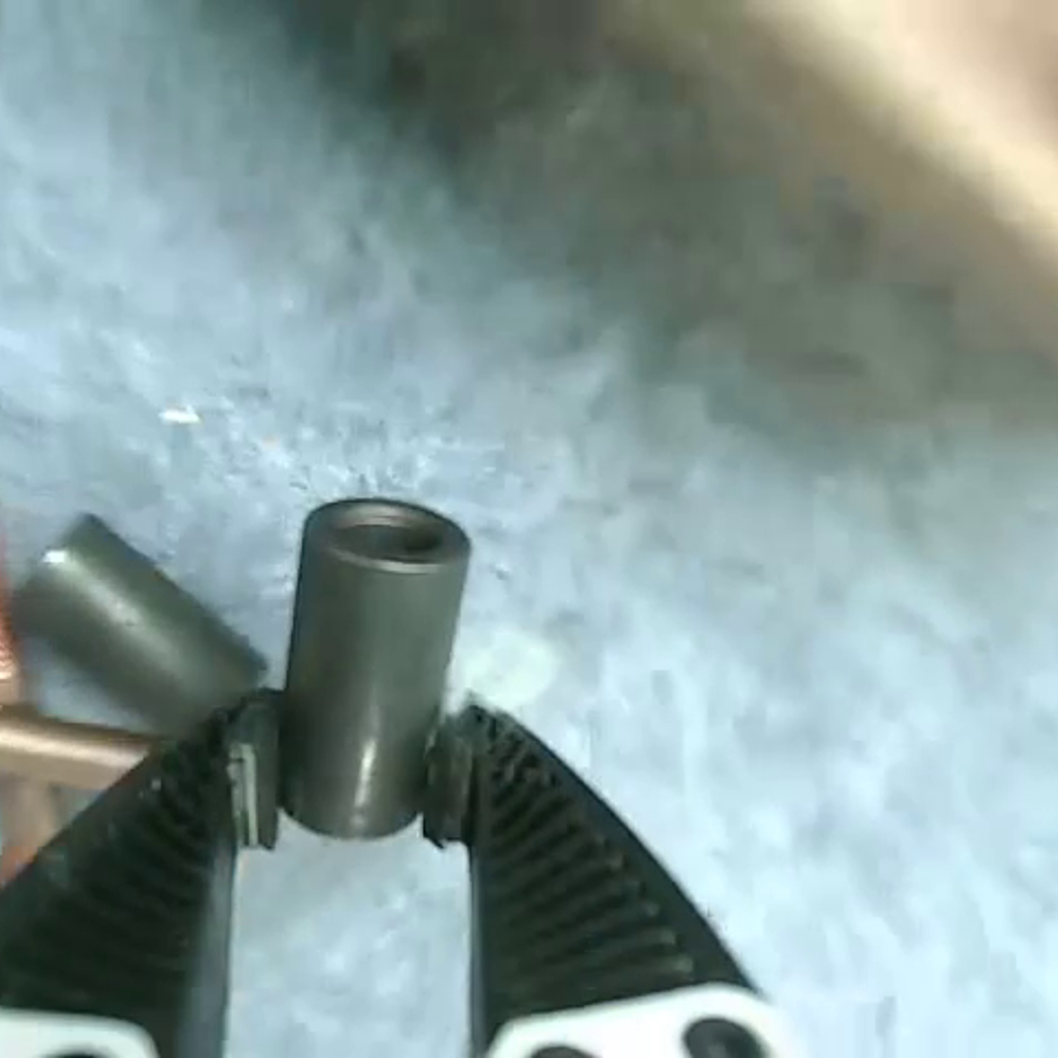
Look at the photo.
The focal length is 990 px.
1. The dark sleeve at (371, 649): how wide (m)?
Roughly 0.018 meters.
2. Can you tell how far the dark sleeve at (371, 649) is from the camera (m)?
The camera is 0.104 meters from the dark sleeve at (371, 649).
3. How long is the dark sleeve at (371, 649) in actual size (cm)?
Estimated 3.9 centimeters.
